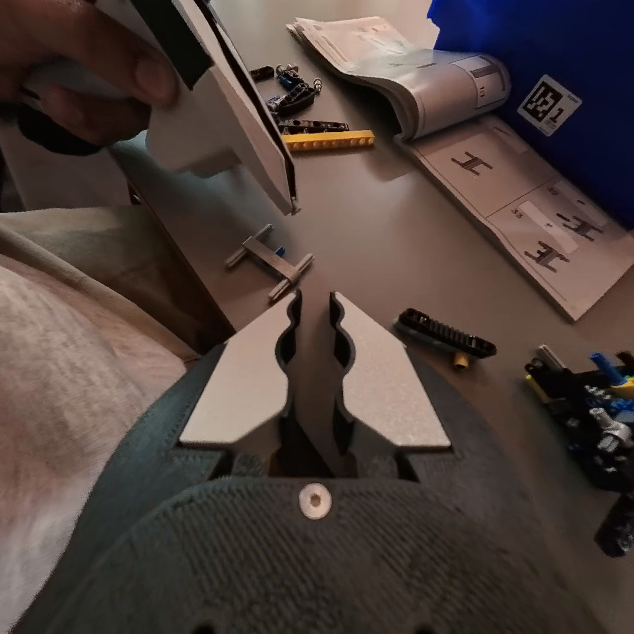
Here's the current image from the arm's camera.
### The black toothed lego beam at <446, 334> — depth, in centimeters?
14.8

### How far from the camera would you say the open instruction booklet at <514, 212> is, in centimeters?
21.5

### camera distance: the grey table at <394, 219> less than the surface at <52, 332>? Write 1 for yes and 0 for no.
0

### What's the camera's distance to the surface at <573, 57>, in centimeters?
20.8

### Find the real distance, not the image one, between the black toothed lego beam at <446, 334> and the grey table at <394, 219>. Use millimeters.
94

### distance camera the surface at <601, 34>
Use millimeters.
192

